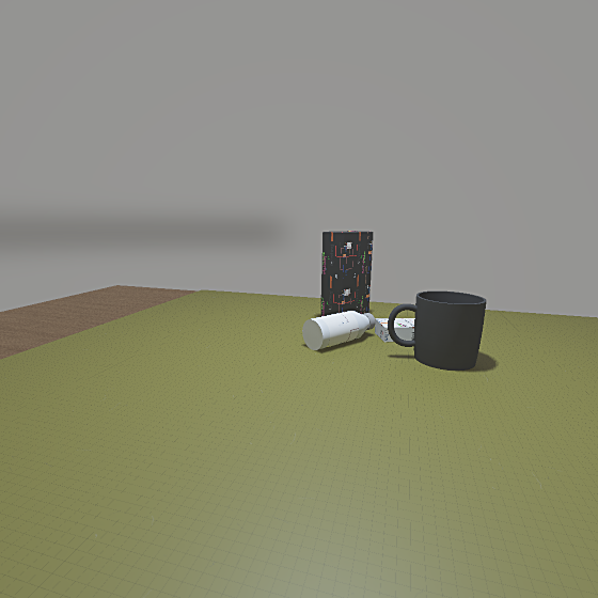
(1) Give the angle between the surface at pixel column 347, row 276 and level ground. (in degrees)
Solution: 90°
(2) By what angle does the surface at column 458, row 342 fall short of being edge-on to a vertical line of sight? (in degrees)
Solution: 3°
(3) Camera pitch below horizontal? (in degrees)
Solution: 12°
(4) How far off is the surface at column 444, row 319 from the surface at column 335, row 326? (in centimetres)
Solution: 16.4 cm
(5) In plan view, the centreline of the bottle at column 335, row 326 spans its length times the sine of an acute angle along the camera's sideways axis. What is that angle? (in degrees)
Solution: 51°
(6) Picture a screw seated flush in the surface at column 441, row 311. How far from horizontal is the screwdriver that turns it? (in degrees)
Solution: 0°
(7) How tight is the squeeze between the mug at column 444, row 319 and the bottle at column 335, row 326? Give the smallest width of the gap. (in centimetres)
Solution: 6.8 cm
